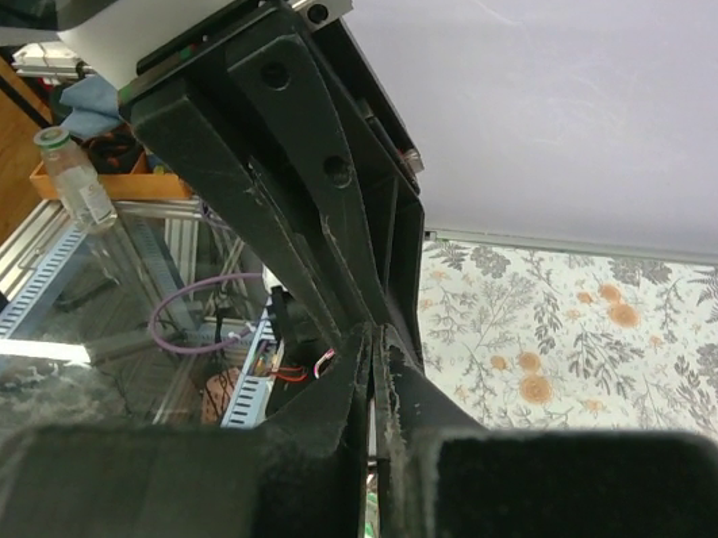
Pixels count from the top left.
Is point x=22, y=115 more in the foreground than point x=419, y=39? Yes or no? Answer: no
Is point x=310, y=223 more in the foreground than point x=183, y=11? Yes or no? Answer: no
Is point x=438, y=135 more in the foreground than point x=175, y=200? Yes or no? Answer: yes
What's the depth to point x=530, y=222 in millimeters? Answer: 854
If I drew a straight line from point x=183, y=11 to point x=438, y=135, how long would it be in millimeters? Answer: 659
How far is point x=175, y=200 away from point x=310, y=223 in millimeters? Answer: 801
